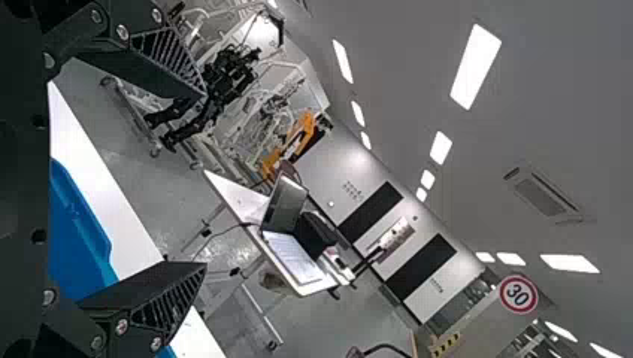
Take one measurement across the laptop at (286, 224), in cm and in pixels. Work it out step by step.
Physical size: about 36.9 cm
Edges: (277, 178), (298, 281)
Apparent size = sqrt((298 - 277)^2 + (281 - 178)^2) = 105 px
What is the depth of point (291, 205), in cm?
138.2
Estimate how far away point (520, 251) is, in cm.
579.9
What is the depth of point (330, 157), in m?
8.542
